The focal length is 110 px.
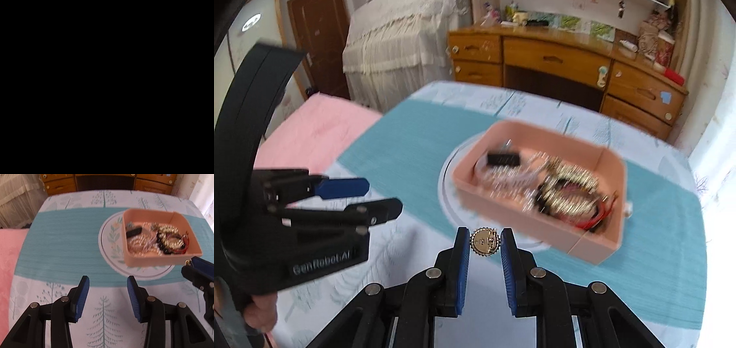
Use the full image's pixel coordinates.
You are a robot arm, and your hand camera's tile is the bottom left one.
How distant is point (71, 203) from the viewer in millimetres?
315

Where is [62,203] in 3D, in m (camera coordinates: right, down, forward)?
(-0.160, -0.198, 0.318)

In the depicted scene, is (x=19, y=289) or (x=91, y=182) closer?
(x=19, y=289)

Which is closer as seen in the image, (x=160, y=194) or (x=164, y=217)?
(x=164, y=217)

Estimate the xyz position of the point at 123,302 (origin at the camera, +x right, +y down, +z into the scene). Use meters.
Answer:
(0.030, 0.077, 0.187)

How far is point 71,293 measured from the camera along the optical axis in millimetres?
84

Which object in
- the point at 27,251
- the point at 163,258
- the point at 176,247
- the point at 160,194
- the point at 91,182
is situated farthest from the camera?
the point at 91,182

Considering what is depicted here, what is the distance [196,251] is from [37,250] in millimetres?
389

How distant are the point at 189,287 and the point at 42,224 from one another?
1.416ft

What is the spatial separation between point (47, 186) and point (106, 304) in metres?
1.092

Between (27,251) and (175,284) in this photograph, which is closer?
(175,284)

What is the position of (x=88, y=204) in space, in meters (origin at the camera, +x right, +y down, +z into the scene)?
(-0.060, -0.180, 0.308)

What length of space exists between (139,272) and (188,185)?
2.421 ft

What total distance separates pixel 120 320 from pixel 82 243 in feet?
0.598

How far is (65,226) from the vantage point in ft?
0.879

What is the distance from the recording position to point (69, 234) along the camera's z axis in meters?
0.256

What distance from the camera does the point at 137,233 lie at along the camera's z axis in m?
0.238

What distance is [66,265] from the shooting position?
0.221 m

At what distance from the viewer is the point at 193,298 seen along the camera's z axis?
17.6 cm

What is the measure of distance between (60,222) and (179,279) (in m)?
0.340

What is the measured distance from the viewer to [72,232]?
0.258 meters

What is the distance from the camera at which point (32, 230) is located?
0.880 ft

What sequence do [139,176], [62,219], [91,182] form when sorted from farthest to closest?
1. [91,182]
2. [139,176]
3. [62,219]
